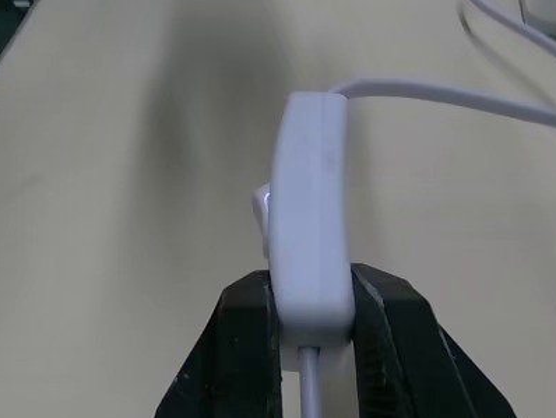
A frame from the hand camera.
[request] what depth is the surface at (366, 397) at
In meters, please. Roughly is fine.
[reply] 0.08m.
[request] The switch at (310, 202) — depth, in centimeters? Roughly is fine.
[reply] 10cm.
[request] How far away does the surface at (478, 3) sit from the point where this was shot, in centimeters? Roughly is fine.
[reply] 31cm.
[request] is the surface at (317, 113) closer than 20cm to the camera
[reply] Yes.
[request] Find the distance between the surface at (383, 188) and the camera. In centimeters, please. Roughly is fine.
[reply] 23cm.
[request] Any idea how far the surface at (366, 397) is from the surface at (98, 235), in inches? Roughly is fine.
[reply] 6in.
